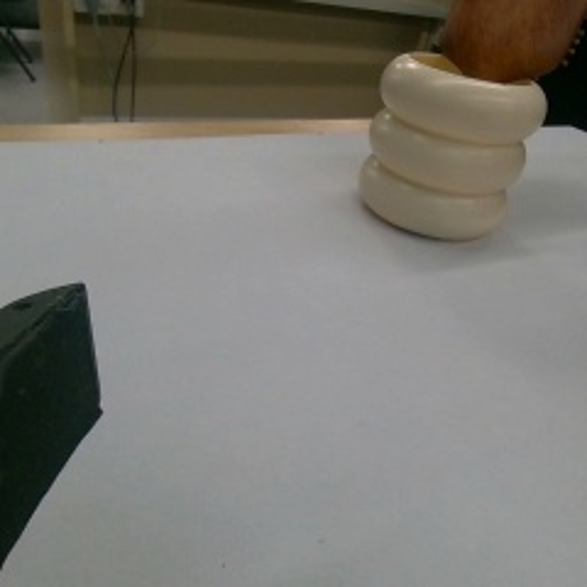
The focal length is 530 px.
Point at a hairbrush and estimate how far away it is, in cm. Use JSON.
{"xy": [512, 40], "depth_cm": 31.2}
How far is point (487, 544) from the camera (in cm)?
17.3
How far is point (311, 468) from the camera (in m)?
0.187
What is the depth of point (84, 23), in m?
1.364
